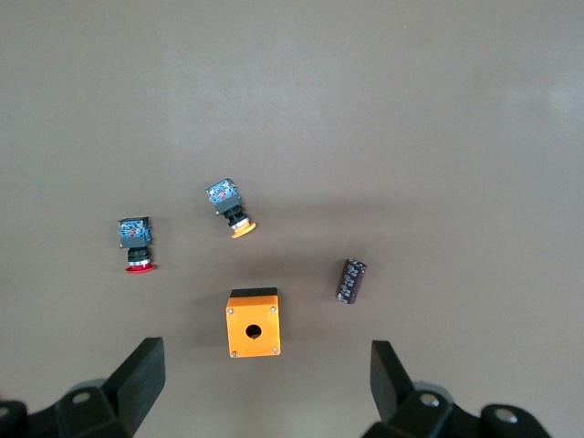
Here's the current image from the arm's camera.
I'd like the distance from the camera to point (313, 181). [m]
0.514 m

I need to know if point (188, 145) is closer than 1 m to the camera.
Yes

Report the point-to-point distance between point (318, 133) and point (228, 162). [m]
0.133 m

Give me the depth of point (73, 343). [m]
0.548 m

